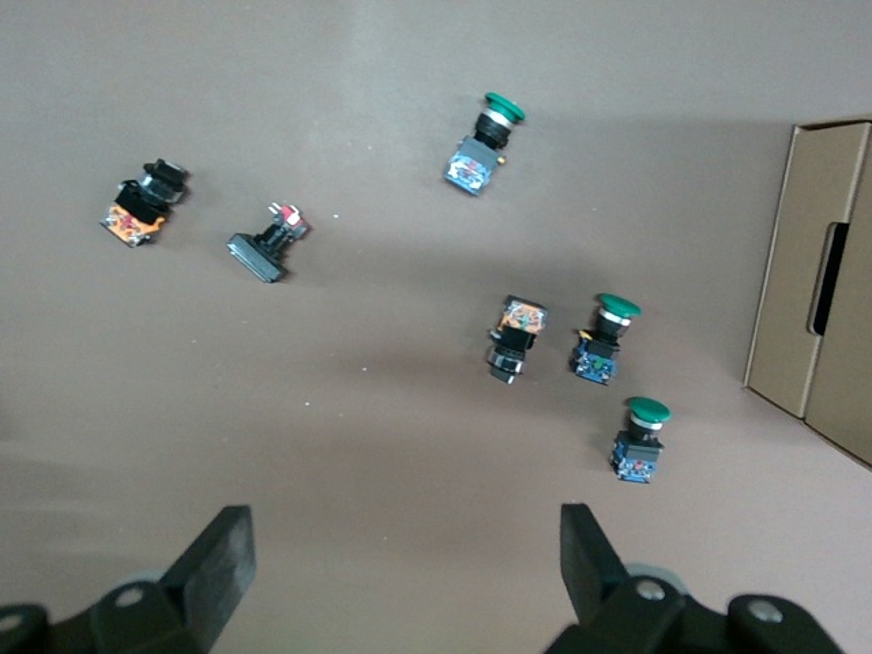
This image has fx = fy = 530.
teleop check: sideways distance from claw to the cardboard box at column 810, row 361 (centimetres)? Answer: Right: 31.5 centimetres.
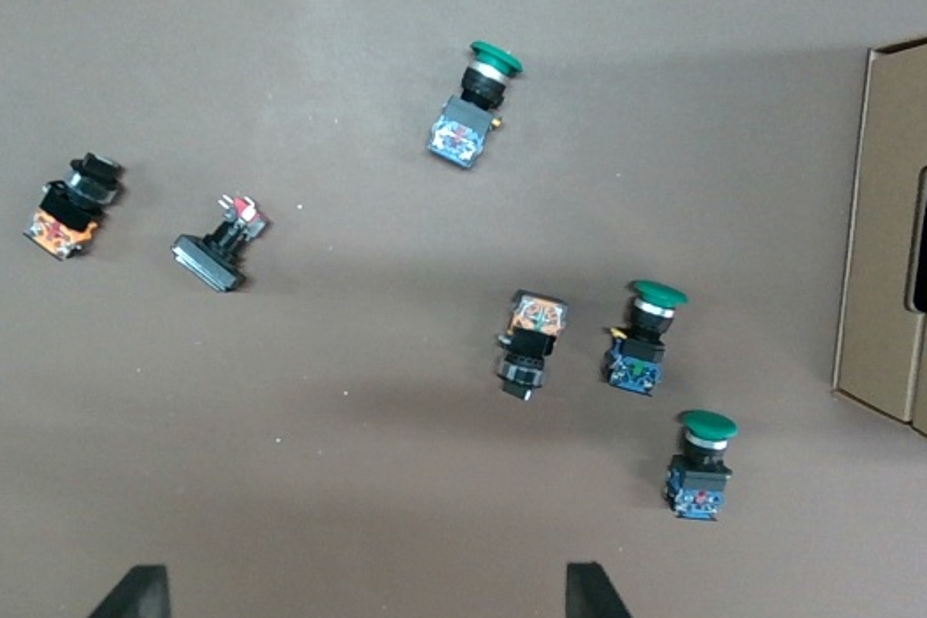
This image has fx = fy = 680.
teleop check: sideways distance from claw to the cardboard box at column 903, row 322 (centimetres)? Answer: Right: 32.9 centimetres.
